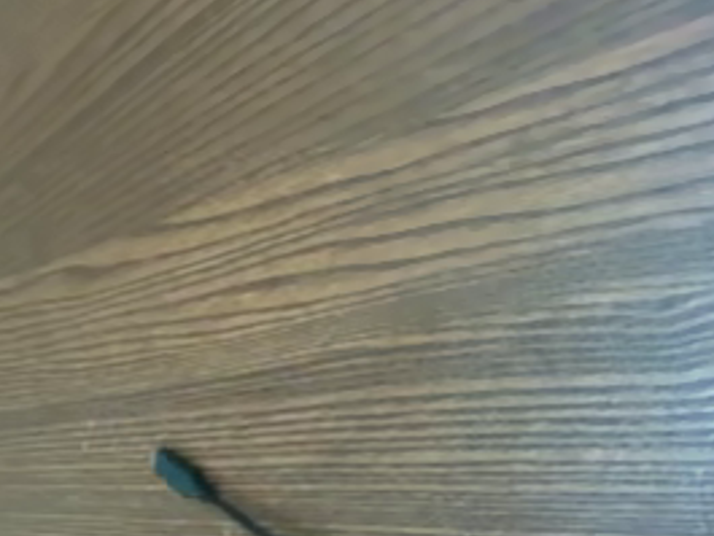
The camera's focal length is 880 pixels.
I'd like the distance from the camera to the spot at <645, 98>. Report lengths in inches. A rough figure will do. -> 10 inches
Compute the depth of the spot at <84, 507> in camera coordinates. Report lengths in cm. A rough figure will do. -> 38 centimetres
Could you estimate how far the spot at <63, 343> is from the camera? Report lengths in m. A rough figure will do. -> 0.41 metres
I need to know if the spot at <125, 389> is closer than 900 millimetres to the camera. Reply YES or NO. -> YES
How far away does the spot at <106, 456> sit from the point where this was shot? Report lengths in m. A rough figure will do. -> 0.38 metres
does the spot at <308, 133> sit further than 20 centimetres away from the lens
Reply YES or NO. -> YES
